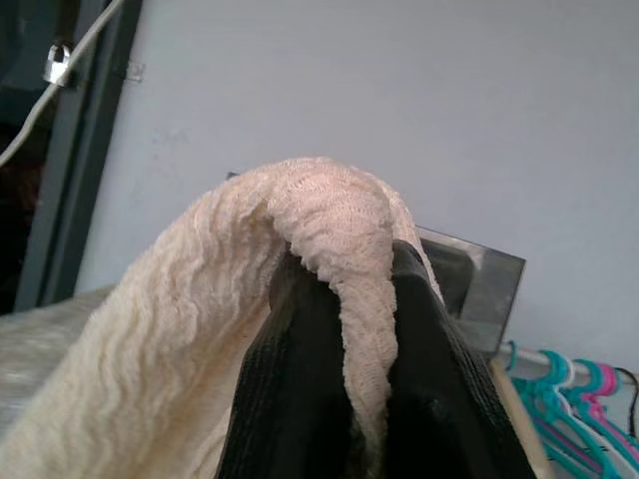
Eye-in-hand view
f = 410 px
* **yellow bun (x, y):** no yellow bun in view
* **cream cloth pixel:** (309, 229)
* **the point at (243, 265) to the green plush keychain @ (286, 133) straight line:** not found
